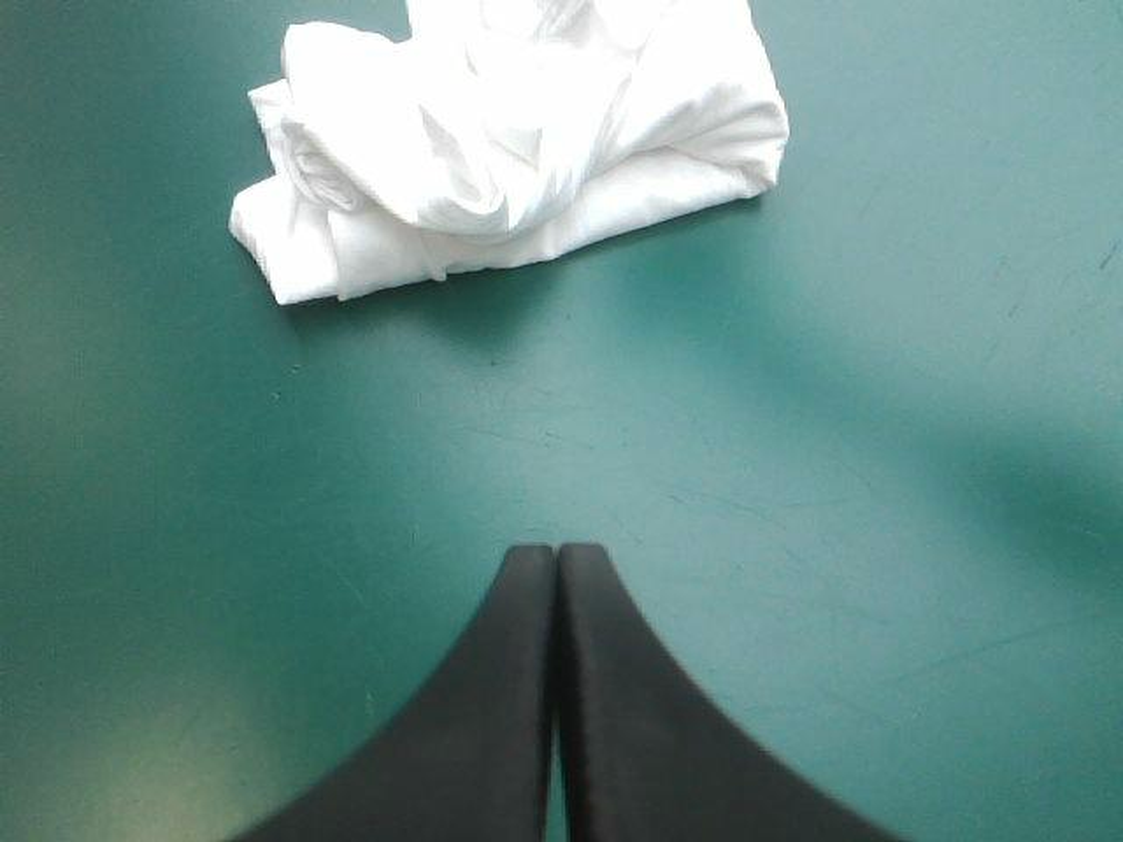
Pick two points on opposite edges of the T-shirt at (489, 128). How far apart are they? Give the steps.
True span ≈ 23.7 cm
Edges: (274, 169), (772, 75)
Span in pixels = sqrt((772 - 274)^2 + (169 - 75)^2) = 507 px
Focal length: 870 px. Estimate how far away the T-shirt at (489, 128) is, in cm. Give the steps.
Distance from the camera = focal length * true span / span in pixels = 870 * 23.7 / 507 = 40.7 cm
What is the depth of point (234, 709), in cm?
35.1
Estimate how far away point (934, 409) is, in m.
0.392
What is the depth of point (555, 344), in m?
0.399
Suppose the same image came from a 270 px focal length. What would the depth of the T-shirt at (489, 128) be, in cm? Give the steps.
Distance from the camera = focal length * true span / span in pixels = 270 * 23.7 / 507 = 12.6 cm
